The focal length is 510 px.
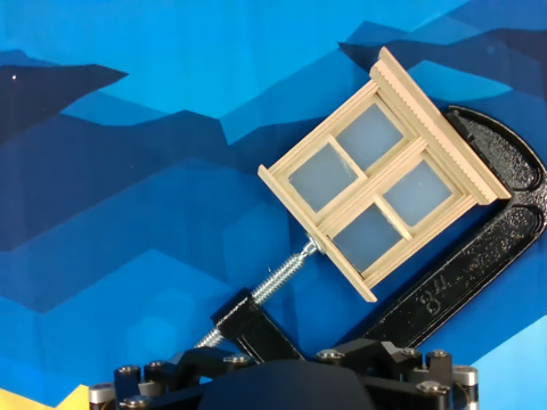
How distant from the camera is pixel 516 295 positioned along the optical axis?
17.43 inches

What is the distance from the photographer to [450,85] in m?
0.443

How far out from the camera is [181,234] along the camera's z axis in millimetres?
446

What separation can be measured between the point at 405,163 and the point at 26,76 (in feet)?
1.079

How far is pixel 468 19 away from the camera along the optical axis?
443 millimetres

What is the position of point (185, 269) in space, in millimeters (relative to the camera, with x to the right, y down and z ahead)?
(-76, 56, 446)

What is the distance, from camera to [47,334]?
448 mm

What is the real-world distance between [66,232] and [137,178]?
0.250 feet

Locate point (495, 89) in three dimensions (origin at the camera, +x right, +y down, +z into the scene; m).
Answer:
(0.192, -0.100, 0.443)

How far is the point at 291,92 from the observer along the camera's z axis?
44.5 centimetres

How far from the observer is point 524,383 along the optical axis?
44.3cm

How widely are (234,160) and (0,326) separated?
245 millimetres

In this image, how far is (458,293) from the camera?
0.431 meters

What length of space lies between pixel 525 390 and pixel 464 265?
0.126m

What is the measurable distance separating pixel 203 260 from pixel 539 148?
1.007 ft

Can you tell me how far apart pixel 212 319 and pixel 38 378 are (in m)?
0.163

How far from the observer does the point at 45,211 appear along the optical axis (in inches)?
17.61

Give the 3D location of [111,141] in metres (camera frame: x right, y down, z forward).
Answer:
(-0.139, -0.054, 0.446)
